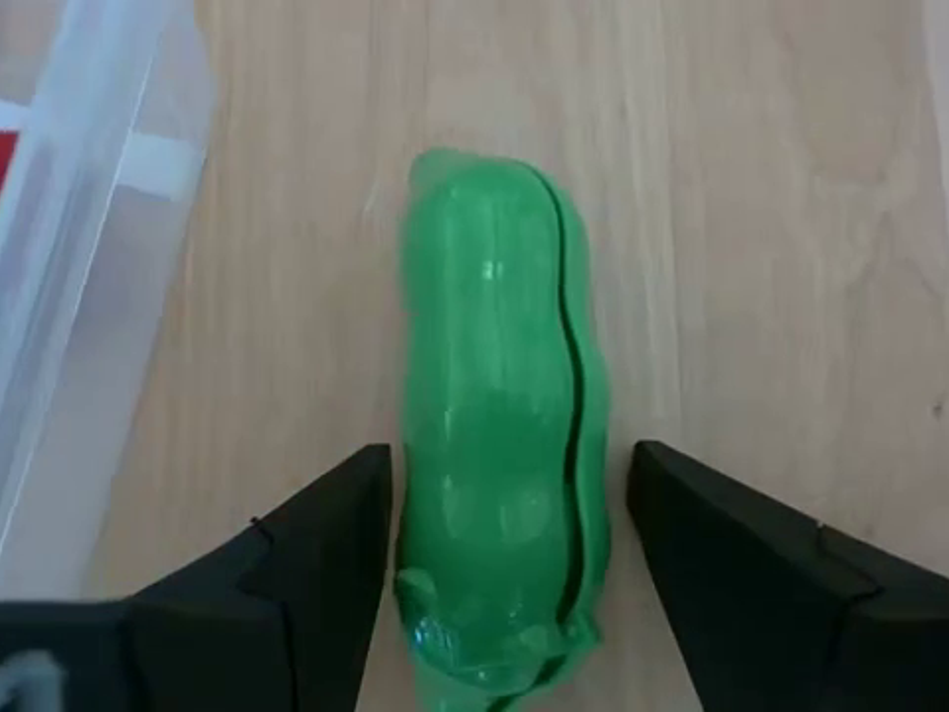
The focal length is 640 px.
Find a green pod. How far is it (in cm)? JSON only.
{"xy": [507, 402], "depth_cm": 8.5}
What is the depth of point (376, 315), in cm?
11.3
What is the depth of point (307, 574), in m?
0.064
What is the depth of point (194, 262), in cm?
11.8
